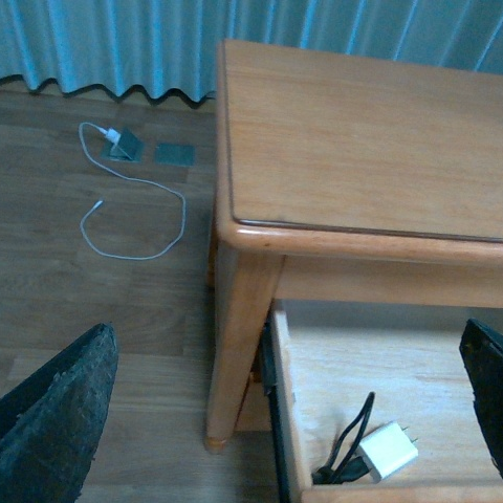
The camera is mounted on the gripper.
(1) Can you tell me the distance from the gripper's fingers to the white cube charger at 390,452? (in millimeters) A rough figure will do. Digits only.
Solution: 359
